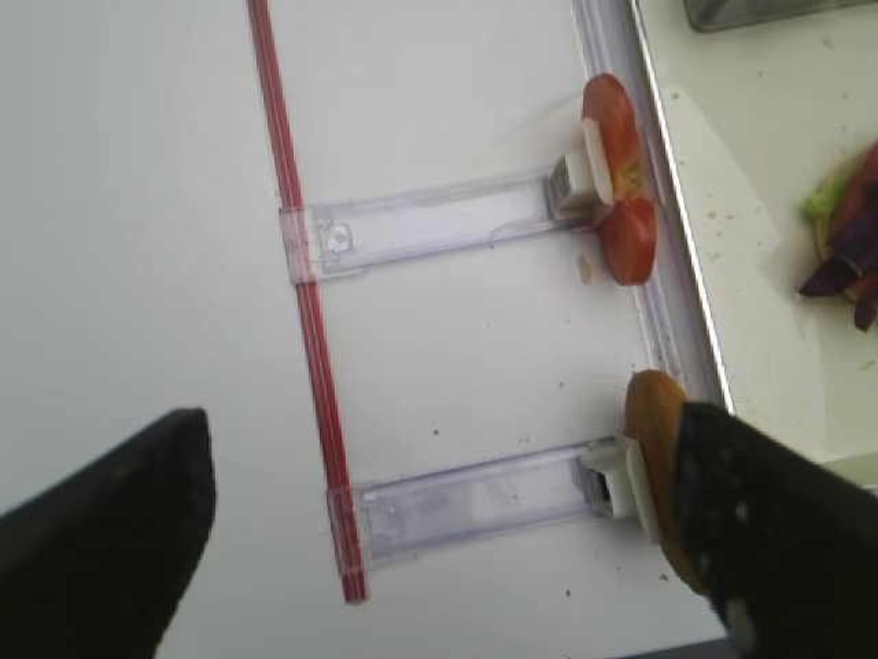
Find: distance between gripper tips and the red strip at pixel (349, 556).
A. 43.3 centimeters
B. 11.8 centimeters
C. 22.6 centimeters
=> C
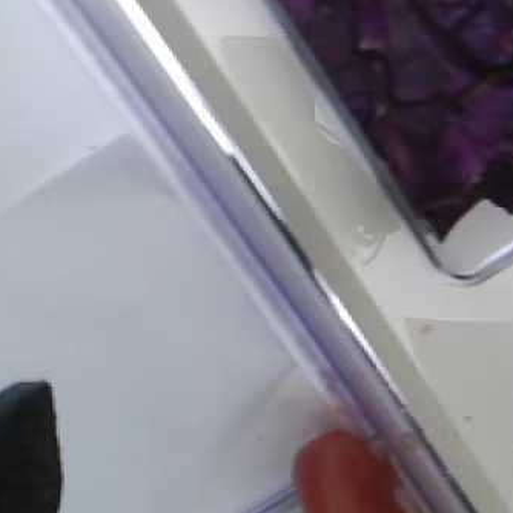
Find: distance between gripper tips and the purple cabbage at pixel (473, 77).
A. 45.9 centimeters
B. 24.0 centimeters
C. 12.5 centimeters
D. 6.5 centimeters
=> C
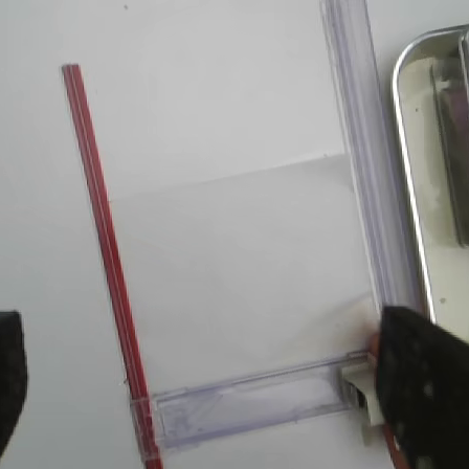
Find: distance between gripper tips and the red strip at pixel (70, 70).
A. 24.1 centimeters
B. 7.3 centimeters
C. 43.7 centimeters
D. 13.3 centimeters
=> A
